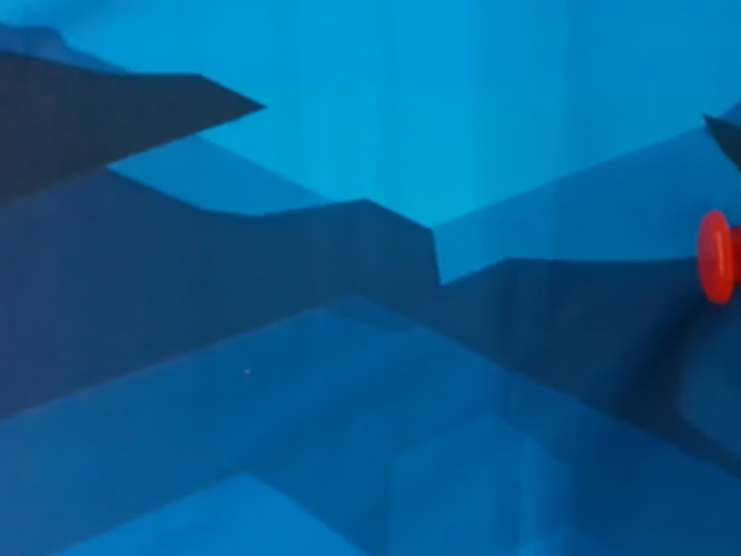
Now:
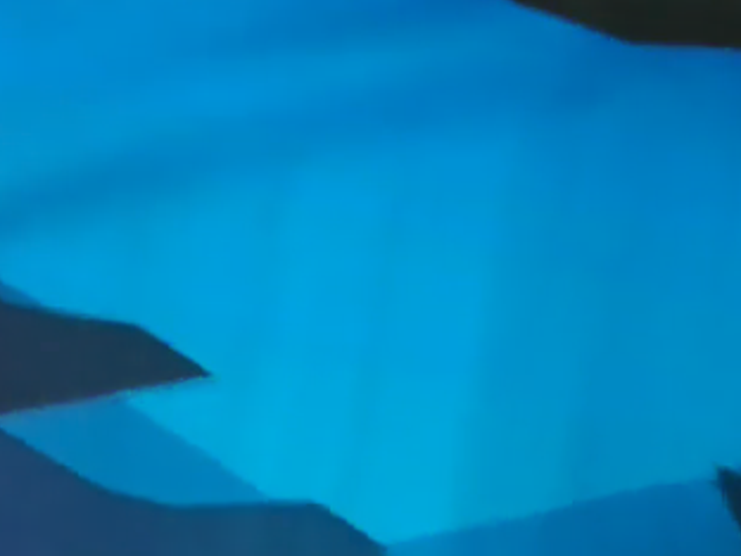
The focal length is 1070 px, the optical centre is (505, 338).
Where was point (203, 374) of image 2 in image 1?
[259, 107]
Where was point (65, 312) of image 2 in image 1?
[145, 74]
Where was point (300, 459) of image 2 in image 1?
[346, 164]
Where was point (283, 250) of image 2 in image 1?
out of view
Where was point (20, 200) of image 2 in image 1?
out of view
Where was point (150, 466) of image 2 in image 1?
[230, 186]
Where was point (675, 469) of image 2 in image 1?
[669, 125]
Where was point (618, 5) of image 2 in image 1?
out of view
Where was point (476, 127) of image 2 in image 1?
out of view
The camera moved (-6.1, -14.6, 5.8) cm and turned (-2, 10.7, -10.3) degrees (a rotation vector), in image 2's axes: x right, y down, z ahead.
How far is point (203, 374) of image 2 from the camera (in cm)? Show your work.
Match in image 1: (259, 107)
Lens distortion: small
With the camera's turn undone = (259, 107) rotated by (2, -10.7, 10.3) degrees = (88, -9)
Disparity in y = -9 − 374 = -383 px
Pixels from centre = -9 − 338 = -347 px
Depth = (focal length × move down − pixels from centre × move ahead) / disparity = (1070 × (-14.6) − (-347) × 5.8) / (-383) = (-15622 − (-2012.6)) / (-383) = -13609.4 / (-383) = 35.5 cm
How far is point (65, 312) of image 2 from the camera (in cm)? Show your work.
Match in image 1: (145, 74)
Lens distortion: small
With the camera's turn undone = (145, 74) rotated by (2, -10.7, 10.3) degrees = (-36, -74)
Disparity in y = -74 − 312 = -386 px
Pixels from centre = -74 − 338 = -412 px
Depth = (focal length × move down − pixels from centre × move ahead) / disparity = (1070 × (-14.6) − (-412) × 5.8) / (-386) = (-15622 − (-2389.6)) / (-386) = -13232.4 / (-386) = 34.3 cm
